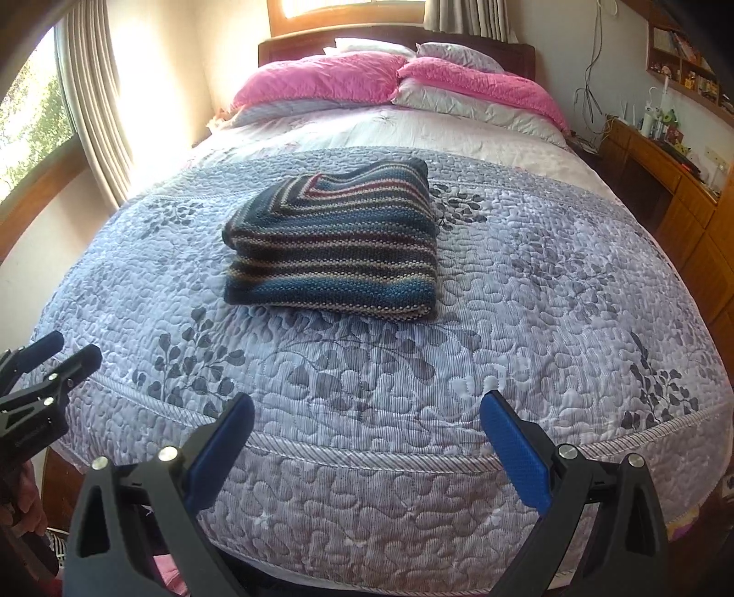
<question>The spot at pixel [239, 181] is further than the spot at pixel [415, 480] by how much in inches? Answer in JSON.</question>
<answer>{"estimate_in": 15}</answer>
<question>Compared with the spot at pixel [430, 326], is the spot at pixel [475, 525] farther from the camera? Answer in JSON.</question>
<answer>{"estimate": false}</answer>
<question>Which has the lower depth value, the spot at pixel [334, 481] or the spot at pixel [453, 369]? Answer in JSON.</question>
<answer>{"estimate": "spot at pixel [334, 481]"}</answer>
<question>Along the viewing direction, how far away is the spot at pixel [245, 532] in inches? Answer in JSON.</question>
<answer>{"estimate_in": 7}</answer>
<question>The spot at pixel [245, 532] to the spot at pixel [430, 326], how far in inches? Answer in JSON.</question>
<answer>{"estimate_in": 11}</answer>
